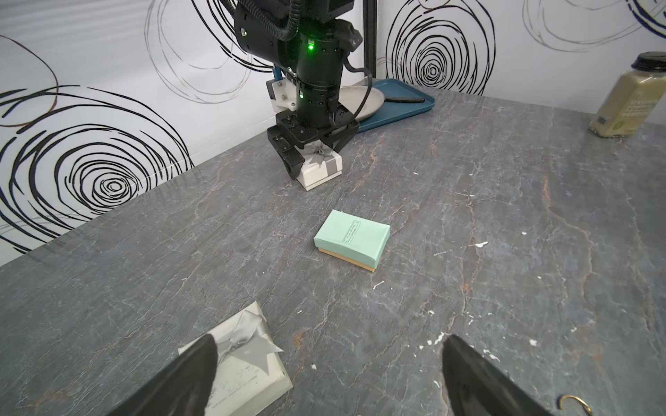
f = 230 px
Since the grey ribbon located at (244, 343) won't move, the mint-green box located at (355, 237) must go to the left in the image to meet it.
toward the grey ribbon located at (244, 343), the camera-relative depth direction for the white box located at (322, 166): closer
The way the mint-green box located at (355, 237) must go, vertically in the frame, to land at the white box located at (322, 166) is up.
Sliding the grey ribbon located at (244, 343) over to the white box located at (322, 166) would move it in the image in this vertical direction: up.
